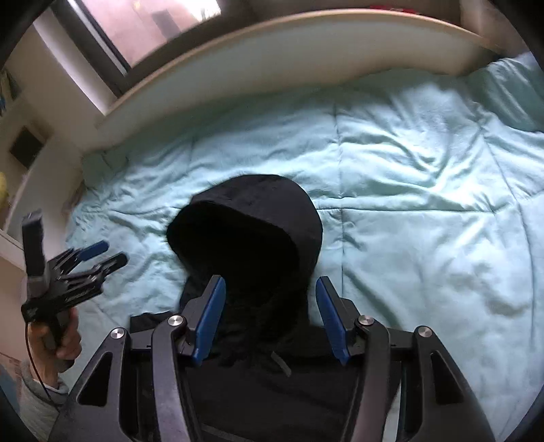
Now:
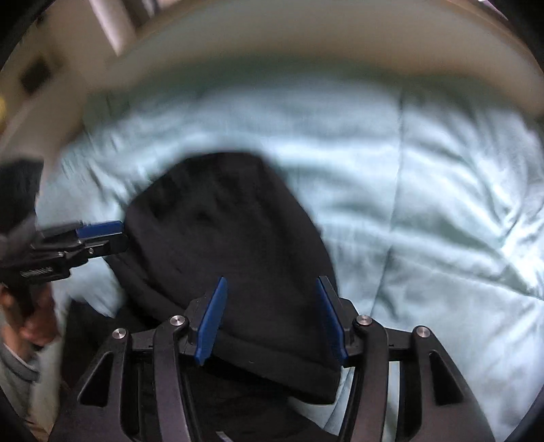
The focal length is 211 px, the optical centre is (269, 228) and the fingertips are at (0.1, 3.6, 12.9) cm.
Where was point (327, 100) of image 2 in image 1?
[284, 123]
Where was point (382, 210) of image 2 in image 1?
[332, 188]
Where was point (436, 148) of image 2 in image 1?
[363, 136]
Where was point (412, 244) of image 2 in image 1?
[354, 201]
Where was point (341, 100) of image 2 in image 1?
[294, 121]
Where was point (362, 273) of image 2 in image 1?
[330, 226]
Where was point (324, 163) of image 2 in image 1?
[291, 170]
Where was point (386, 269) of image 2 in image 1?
[343, 219]
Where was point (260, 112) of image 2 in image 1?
[243, 147]
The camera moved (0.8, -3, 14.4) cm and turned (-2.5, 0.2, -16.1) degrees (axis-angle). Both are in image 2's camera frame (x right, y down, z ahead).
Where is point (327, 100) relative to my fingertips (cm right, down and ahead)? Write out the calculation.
In image 1: (284, 123)
Lens distortion: too large to triangulate
Depth by eye ≈ 25.2 cm
Right of the camera ≈ 8.3 cm
Down from the camera ≈ -18.3 cm
Offset = (right, down, depth) - fingertips = (8.3, -18.3, 25.2) - (0.1, 3.6, 12.9) = (8.2, -21.9, 12.3) cm
Between the fingers? no
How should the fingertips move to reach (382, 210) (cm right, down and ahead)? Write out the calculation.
In image 1: (332, 188)
Lens distortion: too large to triangulate
Depth by eye ≈ 18.1 cm
Right of the camera ≈ 10.8 cm
Down from the camera ≈ -1.7 cm
Offset = (right, down, depth) - fingertips = (10.8, -1.7, 18.1) - (0.1, 3.6, 12.9) = (10.7, -5.3, 5.2) cm
Between the fingers? no
